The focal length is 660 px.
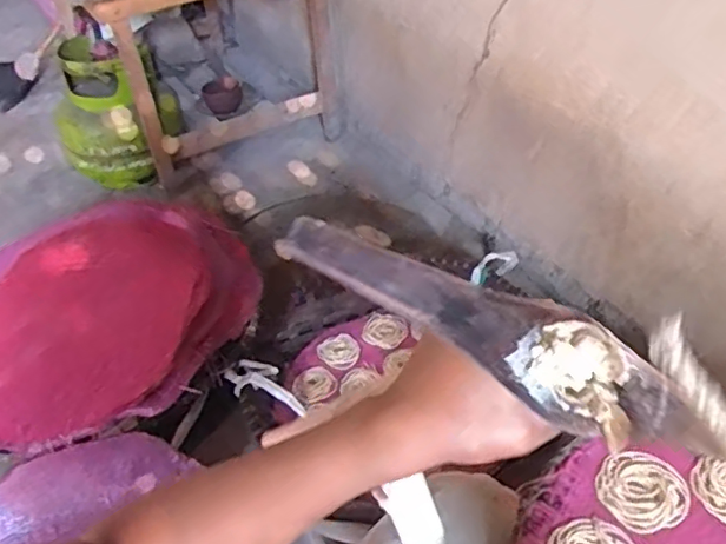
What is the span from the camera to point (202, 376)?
874mm

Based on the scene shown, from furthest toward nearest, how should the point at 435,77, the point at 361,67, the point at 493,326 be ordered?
the point at 361,67
the point at 435,77
the point at 493,326

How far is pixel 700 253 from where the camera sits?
2.797 ft

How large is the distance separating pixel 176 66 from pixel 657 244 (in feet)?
3.89

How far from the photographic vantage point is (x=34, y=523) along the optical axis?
0.82 metres

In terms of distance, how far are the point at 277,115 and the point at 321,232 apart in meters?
1.29

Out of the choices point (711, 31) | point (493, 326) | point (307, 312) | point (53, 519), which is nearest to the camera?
point (493, 326)

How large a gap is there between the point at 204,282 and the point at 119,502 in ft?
1.01

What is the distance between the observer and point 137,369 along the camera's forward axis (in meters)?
0.83

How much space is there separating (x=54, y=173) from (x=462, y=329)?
1420 millimetres

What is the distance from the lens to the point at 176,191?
1.47 m

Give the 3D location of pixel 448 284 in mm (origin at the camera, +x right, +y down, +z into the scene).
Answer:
(41, 6, 326)

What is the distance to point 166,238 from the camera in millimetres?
979

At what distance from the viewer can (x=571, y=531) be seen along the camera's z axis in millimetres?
550

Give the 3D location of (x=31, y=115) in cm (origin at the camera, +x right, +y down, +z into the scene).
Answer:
(-86.6, -40.8, 169.8)

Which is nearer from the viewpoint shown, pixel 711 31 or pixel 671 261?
pixel 711 31

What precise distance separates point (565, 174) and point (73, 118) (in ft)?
3.17

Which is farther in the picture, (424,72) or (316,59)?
(316,59)

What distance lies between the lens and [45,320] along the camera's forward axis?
0.90m

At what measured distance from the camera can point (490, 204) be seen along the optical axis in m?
1.21

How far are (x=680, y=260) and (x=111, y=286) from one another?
77.3cm

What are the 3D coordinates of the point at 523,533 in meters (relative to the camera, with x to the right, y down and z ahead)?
(0.130, 0.213, 0.545)

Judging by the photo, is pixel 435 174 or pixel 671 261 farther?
pixel 435 174
